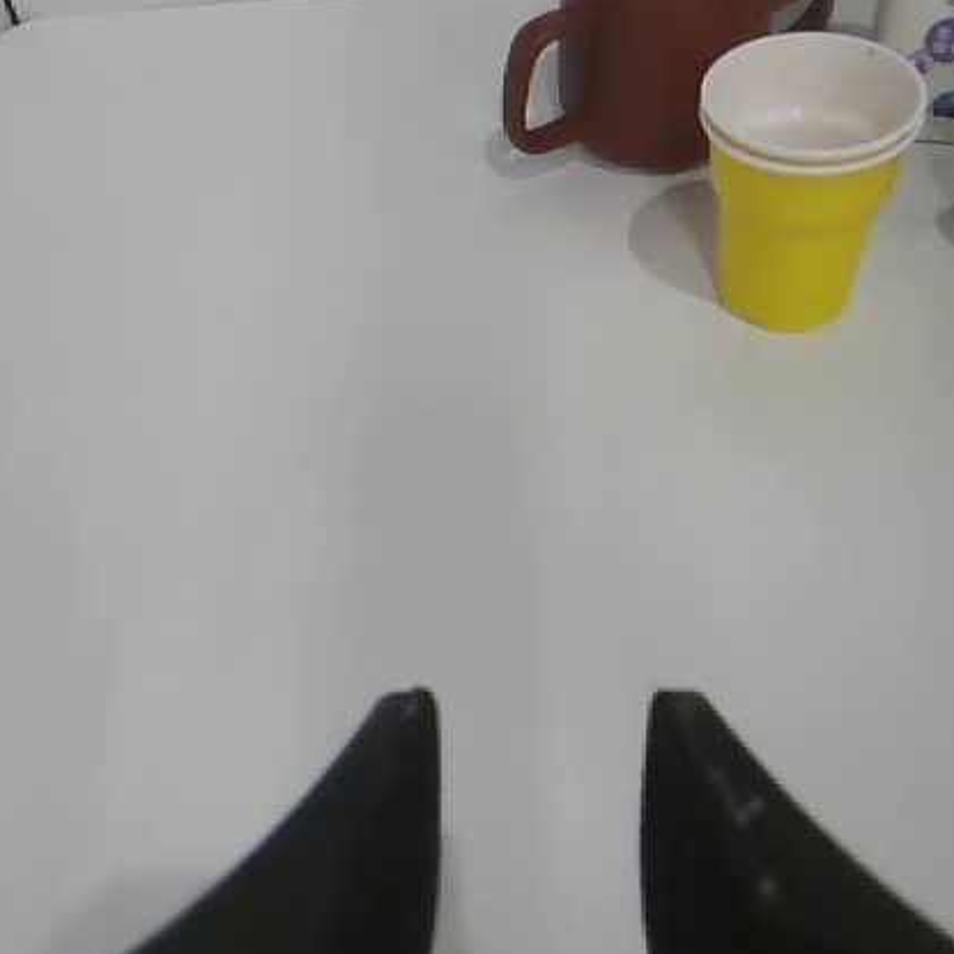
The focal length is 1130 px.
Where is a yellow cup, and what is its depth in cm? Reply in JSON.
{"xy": [808, 175], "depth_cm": 36.2}
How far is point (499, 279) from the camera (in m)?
0.44
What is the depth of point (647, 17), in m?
0.43
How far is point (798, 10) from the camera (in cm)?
52.7
